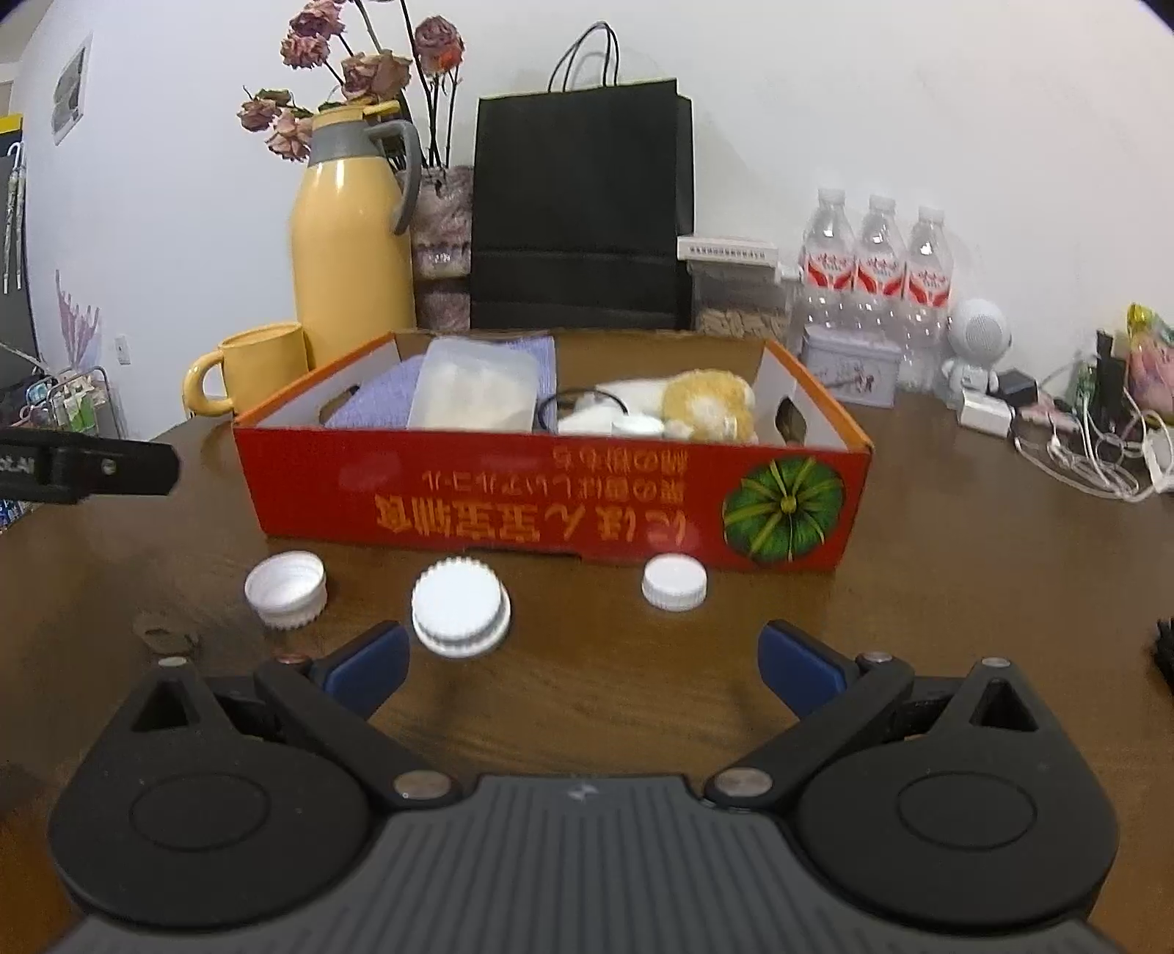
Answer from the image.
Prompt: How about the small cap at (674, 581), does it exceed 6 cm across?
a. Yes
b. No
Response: b

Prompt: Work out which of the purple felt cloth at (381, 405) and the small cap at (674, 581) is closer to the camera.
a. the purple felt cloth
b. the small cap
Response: b

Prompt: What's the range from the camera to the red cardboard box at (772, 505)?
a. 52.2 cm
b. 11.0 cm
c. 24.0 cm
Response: c

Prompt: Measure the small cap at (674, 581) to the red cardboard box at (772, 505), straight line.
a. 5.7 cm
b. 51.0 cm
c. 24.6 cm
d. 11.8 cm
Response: a

